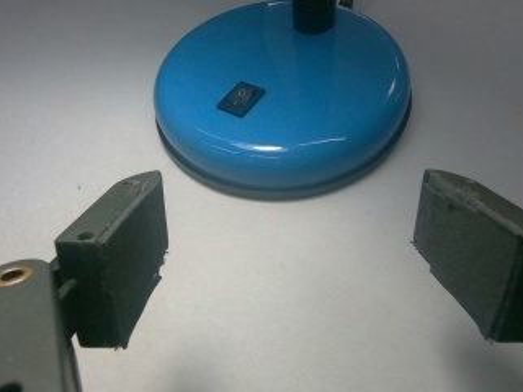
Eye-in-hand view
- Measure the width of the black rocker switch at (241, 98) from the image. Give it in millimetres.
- 19 mm
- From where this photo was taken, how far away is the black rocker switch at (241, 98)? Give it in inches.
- 6.8 in
